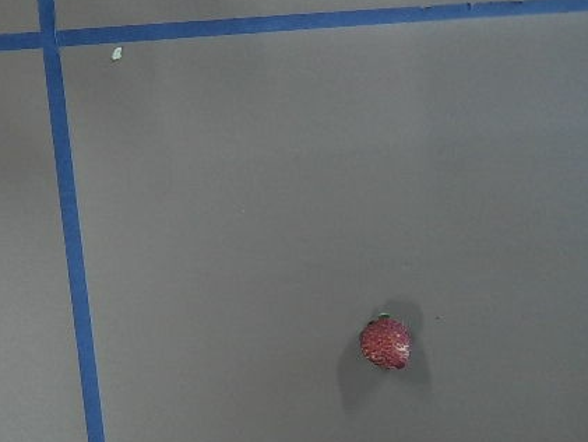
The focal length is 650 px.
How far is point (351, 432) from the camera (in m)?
0.414
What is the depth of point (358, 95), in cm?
41.0
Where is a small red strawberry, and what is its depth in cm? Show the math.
Position in the image: (386, 340)
Edge pixels: (385, 314), (385, 368)
Apparent span = 368 - 314 = 54 px
True span: about 3.4 cm
Distance = focal length * true span / apparent span = 650 * 3.4 / 54 = 40.9 cm
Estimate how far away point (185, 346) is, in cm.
40.1
